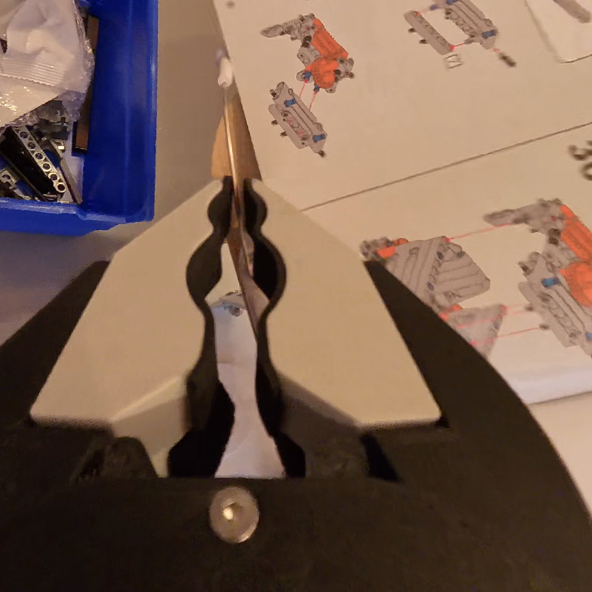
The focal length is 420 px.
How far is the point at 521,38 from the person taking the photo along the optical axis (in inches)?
5.11

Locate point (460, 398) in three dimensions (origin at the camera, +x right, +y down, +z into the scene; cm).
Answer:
(2.5, 1.5, 7.5)

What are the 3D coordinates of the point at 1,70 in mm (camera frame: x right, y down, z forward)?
(-157, -119, 189)

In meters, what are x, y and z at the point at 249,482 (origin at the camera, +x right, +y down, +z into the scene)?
(-0.007, 0.022, 0.057)

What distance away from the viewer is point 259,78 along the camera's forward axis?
0.461 ft

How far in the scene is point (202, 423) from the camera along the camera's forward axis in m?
0.080

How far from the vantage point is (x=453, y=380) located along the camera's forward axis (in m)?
0.077

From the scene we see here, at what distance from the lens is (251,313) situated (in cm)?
14.6

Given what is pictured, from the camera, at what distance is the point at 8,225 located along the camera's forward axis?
212 millimetres

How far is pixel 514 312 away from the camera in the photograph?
0.130 m

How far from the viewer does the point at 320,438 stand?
0.075 m

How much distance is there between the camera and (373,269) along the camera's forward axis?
0.096 meters
